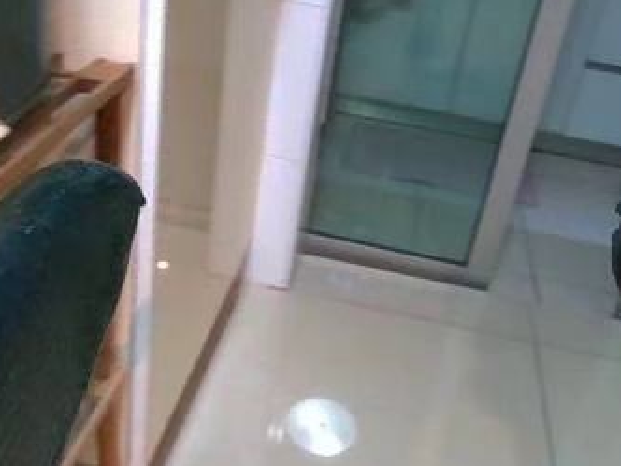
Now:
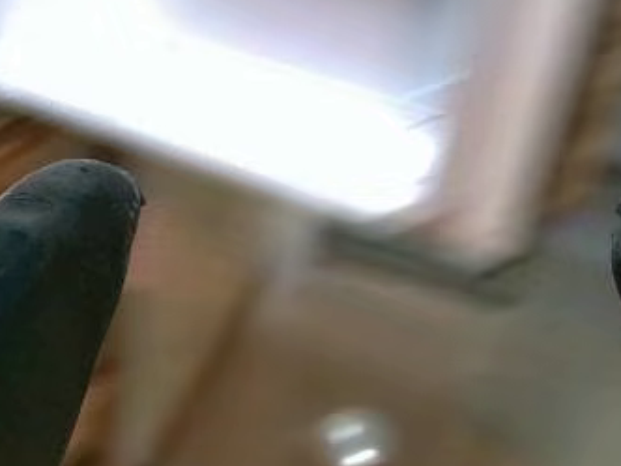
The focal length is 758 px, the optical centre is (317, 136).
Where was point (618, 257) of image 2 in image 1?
on the gripper
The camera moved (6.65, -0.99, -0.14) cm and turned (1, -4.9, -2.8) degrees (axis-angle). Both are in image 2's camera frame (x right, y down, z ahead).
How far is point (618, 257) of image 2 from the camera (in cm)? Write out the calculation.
In image 1: it moves with the camera, so can't triangulate
Depth ~ 10.2 cm
